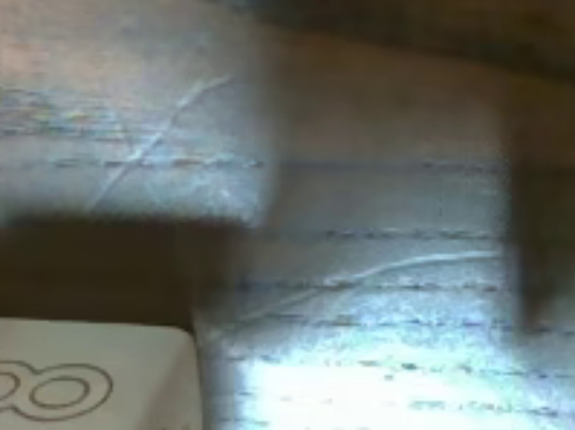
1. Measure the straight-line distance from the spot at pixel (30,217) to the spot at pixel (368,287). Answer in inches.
roughly 1.6 in
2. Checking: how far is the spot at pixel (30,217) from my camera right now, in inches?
roughly 4.4 in
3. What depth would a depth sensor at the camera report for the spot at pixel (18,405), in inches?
roughly 4.0 in
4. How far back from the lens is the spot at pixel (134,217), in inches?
roughly 4.3 in
